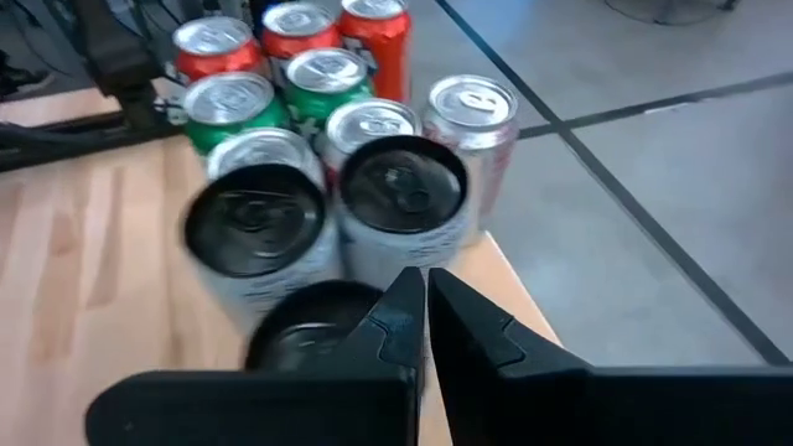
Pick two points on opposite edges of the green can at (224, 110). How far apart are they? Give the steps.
Physical span ≈ 5.5 cm
Opposite edges: (188, 123), (273, 93)
Span in the image = √((273 − 188)² + (123 − 93)²) = 90 px
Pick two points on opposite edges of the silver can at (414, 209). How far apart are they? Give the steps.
Physical span ≈ 5.0 cm
Opposite edges: (339, 218), (466, 203)
Span in the image = √((466 − 339)² + (218 − 203)²) = 128 px
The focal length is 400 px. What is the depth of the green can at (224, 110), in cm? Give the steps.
Distance from the camera = focal length × physical span ÷ span in the image = 400 × 5.5 ÷ 90 = 24.4 cm
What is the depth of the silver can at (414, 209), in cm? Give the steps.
Distance from the camera = focal length × physical span ÷ span in the image = 400 × 5.0 ÷ 128 = 15.6 cm
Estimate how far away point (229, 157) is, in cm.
22.1
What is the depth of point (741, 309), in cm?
135.3
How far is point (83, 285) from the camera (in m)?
0.467
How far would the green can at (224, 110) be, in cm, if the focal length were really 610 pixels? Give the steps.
Distance from the camera = focal length × physical span ÷ span in the image = 610 × 5.5 ÷ 90 = 37.3 cm
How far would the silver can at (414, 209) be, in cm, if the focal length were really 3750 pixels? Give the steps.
Distance from the camera = focal length × physical span ÷ span in the image = 3750 × 5.0 ÷ 128 = 146.5 cm
